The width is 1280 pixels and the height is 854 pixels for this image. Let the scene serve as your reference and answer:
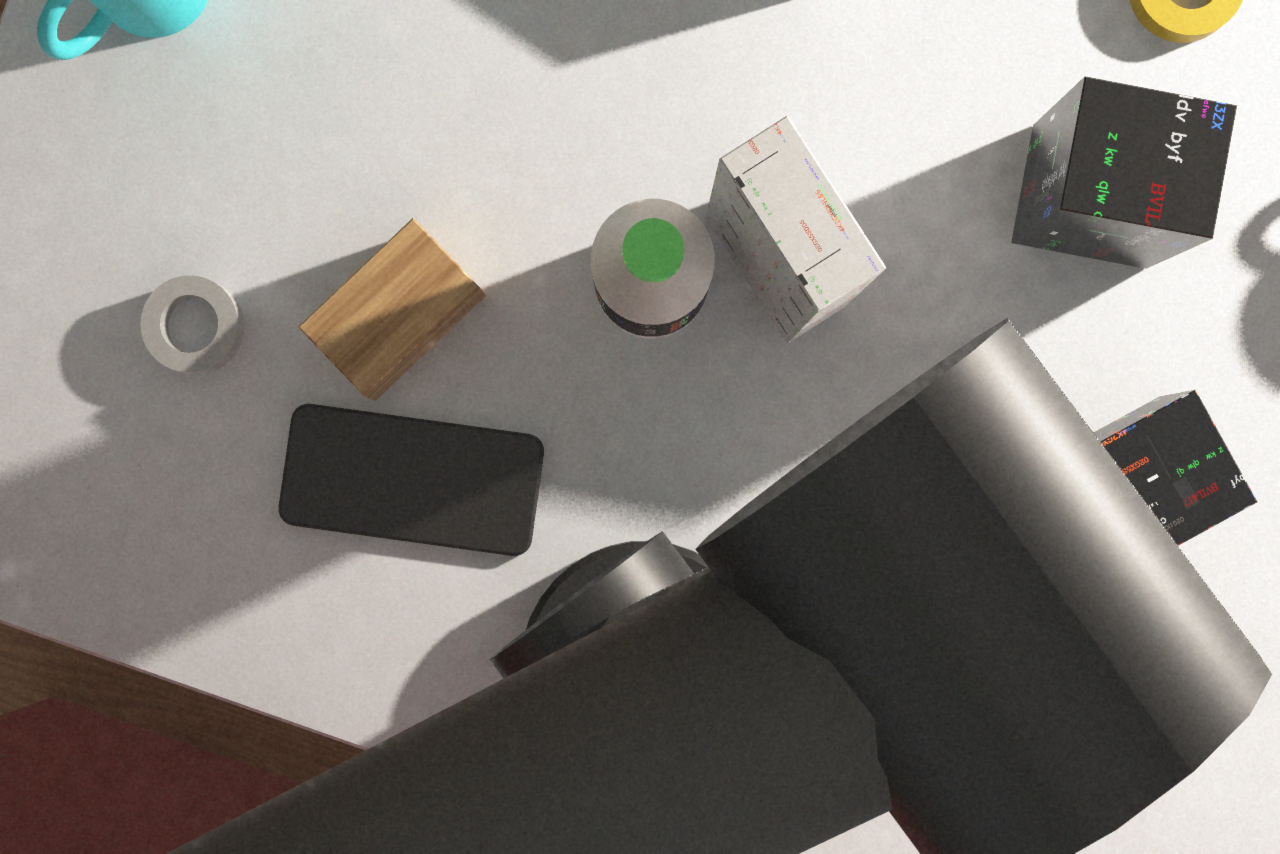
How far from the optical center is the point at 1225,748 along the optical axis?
1109 millimetres

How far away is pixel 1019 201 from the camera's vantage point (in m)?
1.116

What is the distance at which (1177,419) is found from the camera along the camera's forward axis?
1041mm

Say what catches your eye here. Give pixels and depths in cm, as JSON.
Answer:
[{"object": "box", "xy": [789, 230], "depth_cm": 92.2}]

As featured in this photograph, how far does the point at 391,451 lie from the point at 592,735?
60.7cm

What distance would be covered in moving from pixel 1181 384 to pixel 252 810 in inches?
27.35

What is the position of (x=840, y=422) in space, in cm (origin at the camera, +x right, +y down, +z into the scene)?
(11.2, -0.3, 111.5)

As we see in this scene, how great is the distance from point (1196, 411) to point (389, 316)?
42.9 centimetres

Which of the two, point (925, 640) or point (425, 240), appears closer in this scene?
point (925, 640)

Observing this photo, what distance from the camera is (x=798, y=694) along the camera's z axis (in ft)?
1.635

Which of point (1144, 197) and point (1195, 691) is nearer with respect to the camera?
point (1195, 691)

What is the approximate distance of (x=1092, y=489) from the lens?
490 mm

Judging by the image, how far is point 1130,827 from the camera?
110.7cm

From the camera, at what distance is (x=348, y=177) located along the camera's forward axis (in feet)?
3.674

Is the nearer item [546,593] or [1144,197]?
[1144,197]

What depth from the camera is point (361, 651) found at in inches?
43.72

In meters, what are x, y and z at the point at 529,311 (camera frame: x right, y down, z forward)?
(-0.062, -0.065, 1.117)

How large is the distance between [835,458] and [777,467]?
638mm
